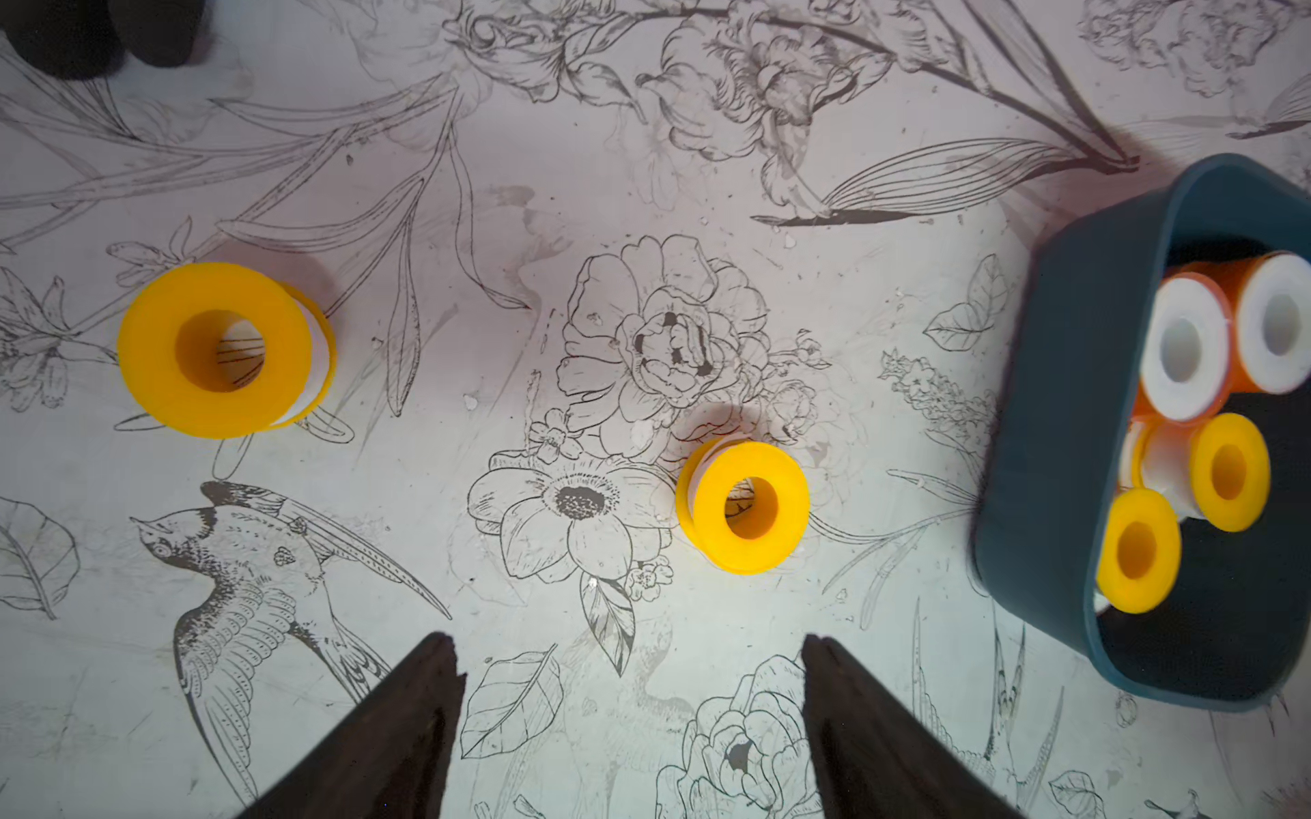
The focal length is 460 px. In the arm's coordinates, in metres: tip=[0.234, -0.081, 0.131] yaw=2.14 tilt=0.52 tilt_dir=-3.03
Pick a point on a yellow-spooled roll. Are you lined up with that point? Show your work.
Yellow-spooled roll: pixel (1140, 541)
Spot straight below the gripper: (568, 514)
Gap right in the image ≈ 0.283 m
Gap up in the image ≈ -0.016 m
Image right, in the arm's axes = (cos(yaw), sin(yaw)) = (cos(2.14), sin(2.14)) = (-0.539, 0.842)
Image up, in the arm's axes = (-sin(yaw), cos(yaw)) = (-0.842, -0.539)
Move = gap right * image right + gap up * image up = 0.283 * (-0.539, 0.842) + (-0.016) * (-0.842, -0.539) = (-0.139, 0.247) m
Goal = tip + move = (0.234, -0.081) + (-0.139, 0.247) = (0.095, 0.166) m
Length of the move = sqrt((-0.139)^2 + 0.247^2) = 0.283 m
Lined up (within 0.02 m)? 0.283 >= 0.02, so no
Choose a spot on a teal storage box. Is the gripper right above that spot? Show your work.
Teal storage box: pixel (1086, 317)
Spot straight below the gripper: (568, 514)
Gap right in the image ≈ 0.255 m
Gap up in the image ≈ 0.090 m
Image right, in the arm's axes = (cos(yaw), sin(yaw)) = (cos(2.14), sin(2.14)) = (-0.539, 0.842)
Image up, in the arm's axes = (-sin(yaw), cos(yaw)) = (-0.842, -0.539)
Move = gap right * image right + gap up * image up = 0.255 * (-0.539, 0.842) + 0.090 * (-0.842, -0.539) = (-0.213, 0.166) m
Goal = tip + move = (0.234, -0.081) + (-0.213, 0.166) = (0.021, 0.085) m
Length of the move = sqrt((-0.213)^2 + 0.166^2) = 0.270 m
Lined up (within 0.02 m)? 0.270 >= 0.02, so no
